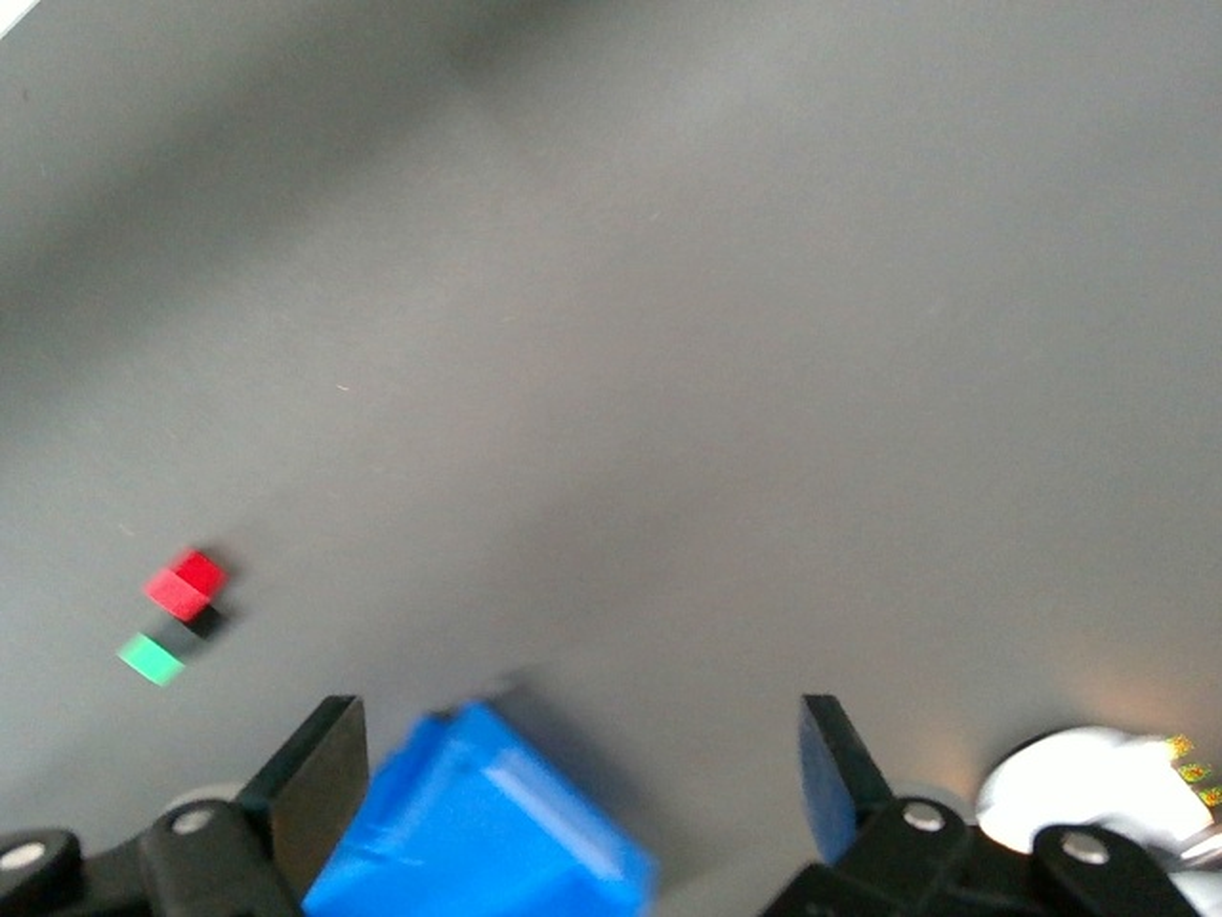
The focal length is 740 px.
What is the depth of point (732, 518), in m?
0.60
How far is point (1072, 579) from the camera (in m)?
0.61
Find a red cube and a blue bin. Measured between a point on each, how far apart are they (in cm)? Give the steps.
Red cube: at (184, 587), depth ≈ 58.7 cm
Blue bin: at (468, 830), depth ≈ 61.9 cm
Offset across the image ≈ 30.5 cm
Depth offset = 61.9 - 58.7 = 3.2 cm
Distance = √(offset across the image² + depth offset²) = √(30.5² + 3.2²) = 30.7 cm
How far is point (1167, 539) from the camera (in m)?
0.60
